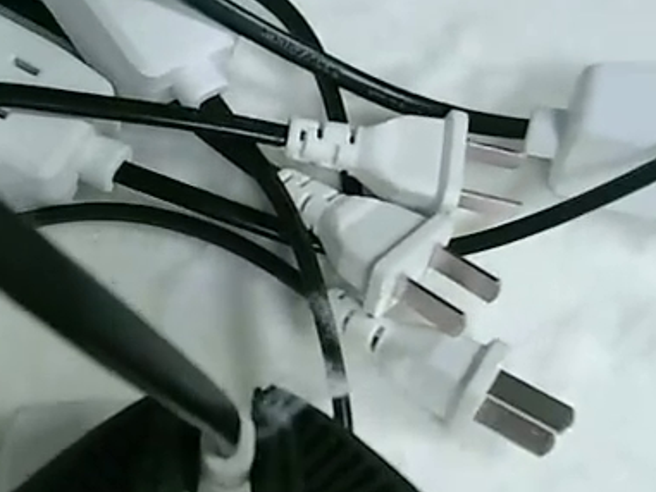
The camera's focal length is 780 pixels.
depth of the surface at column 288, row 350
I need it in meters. around 0.166 m
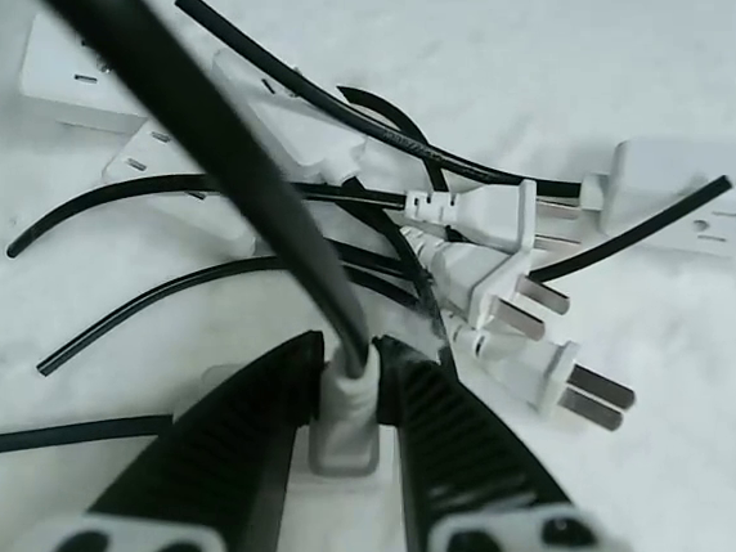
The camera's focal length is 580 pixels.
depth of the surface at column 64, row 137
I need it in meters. around 0.208 m
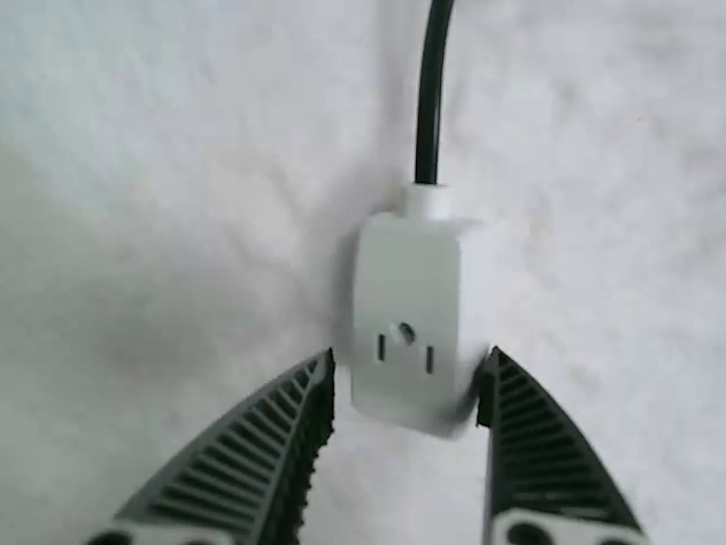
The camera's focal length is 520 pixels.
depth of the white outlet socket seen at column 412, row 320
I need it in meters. around 0.110 m
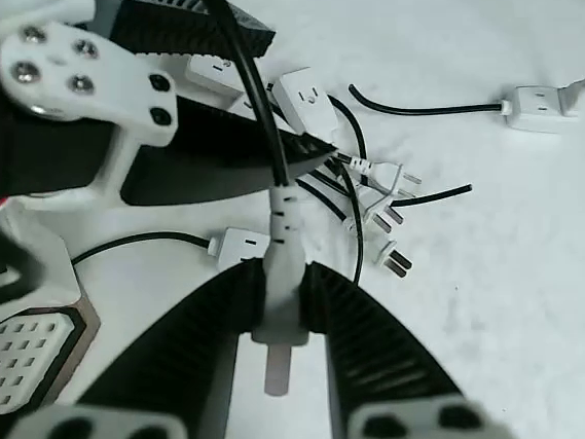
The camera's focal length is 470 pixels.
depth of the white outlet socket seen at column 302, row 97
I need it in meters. around 0.329 m
